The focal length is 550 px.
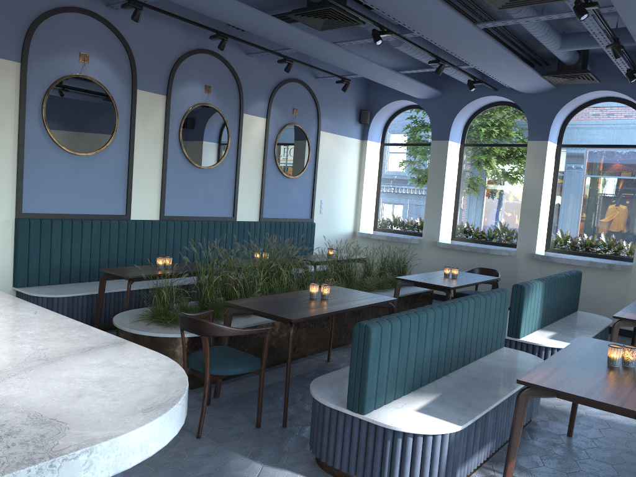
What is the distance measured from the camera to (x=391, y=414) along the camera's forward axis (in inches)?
120

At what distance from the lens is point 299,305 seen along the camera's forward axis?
4.29m

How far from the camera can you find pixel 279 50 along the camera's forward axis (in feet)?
24.1

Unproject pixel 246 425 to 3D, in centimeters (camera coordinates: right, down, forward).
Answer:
(-49, 129, 382)

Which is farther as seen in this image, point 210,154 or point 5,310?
point 210,154

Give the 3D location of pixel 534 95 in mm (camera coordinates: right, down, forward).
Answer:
(3264, -2150, 8306)

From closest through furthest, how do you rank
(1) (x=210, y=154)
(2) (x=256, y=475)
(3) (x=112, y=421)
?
1. (3) (x=112, y=421)
2. (2) (x=256, y=475)
3. (1) (x=210, y=154)

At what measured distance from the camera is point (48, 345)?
1697 millimetres

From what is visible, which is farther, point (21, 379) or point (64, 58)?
point (64, 58)

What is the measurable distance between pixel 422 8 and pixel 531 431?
3.73 m

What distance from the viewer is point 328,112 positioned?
932cm

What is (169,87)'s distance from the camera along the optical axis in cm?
676

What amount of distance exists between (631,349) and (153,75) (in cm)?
571

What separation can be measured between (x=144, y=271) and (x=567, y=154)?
658 cm

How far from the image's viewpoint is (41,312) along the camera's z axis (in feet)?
6.88

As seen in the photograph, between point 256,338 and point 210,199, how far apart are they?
313cm

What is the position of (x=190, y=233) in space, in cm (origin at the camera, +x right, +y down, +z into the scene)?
(-167, -7, 720)

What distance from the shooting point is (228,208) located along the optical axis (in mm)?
7773

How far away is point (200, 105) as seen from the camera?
7156mm

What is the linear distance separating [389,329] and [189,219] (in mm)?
4686

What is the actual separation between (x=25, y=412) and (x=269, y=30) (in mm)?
5601

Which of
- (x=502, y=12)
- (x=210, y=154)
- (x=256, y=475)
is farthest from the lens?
(x=210, y=154)

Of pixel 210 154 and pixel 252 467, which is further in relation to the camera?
pixel 210 154
